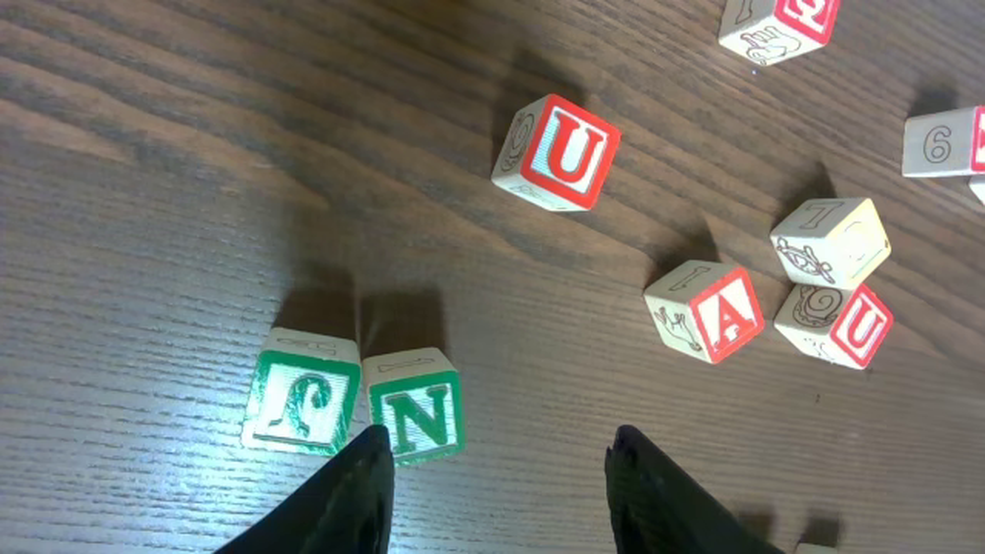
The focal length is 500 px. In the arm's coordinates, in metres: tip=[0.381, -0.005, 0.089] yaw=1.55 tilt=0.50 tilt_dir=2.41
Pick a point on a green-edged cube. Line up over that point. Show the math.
Green-edged cube: pixel (411, 377)
Going straight down, the gripper lands at: (415, 359)
Offset right in the picture ≈ -0.003 m
Offset up in the picture ≈ -0.004 m
Picture right, in the arm's axes = (cos(yaw), sin(yaw)) = (cos(1.55), sin(1.55)) = (0.021, 1.000)
Picture up, in the arm's axes = (-sin(yaw), cos(yaw)) = (-1.000, 0.021)
Move = offset right × picture right + offset up × picture up = -0.003 × (0.021, 1.000) + (-0.004) × (-1.000, 0.021) = (0.004, -0.003) m
New position = tip + move = (0.381, -0.005) + (0.004, -0.003) = (0.385, -0.008) m
Length of the move = √(0.004² + (-0.003)²) = 0.005 m
Already lined up (within 0.02 m)? 0.005 < 0.02, so yes
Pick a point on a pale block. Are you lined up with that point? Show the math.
Pale block: pixel (945, 136)
Going straight down, the gripper lands at: (415, 359)
Offset right in the picture ≈ 0.257 m
Offset up in the picture ≈ 0.090 m
Picture right, in the arm's axes = (cos(yaw), sin(yaw)) = (cos(1.55), sin(1.55)) = (0.021, 1.000)
Picture up, in the arm's axes = (-sin(yaw), cos(yaw)) = (-1.000, 0.021)
Move = offset right × picture right + offset up × picture up = 0.257 × (0.021, 1.000) + 0.090 × (-1.000, 0.021) = (-0.085, 0.259) m
New position = tip + move = (0.381, -0.005) + (-0.085, 0.259) = (0.296, 0.254) m
Length of the move = √((-0.085)² + 0.259²) = 0.273 m
Lined up (within 0.02 m)? 0.273 ≥ 0.02, so no
